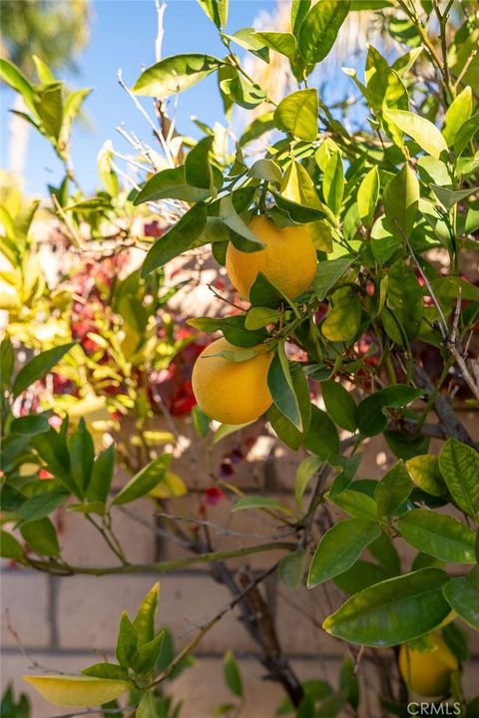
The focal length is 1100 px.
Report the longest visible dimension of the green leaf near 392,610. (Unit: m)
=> 0.095m.
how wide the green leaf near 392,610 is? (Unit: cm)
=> 5.0cm.
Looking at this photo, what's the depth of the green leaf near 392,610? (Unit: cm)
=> 86.5cm.
